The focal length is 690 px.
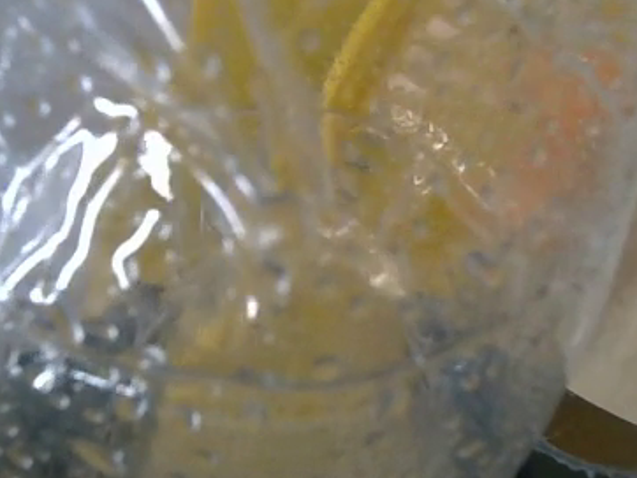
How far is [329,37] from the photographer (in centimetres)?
20.9

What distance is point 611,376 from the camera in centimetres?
42.3

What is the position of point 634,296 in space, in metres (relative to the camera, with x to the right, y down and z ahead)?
(0.193, 0.035, 0.420)

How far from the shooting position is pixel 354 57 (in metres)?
0.213

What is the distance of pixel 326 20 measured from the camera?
0.208m

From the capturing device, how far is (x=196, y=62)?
199 mm

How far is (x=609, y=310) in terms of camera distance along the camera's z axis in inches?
17.04

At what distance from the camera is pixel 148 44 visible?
0.199 m

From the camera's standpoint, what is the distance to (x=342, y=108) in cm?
21.3

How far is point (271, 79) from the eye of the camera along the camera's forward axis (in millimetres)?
203
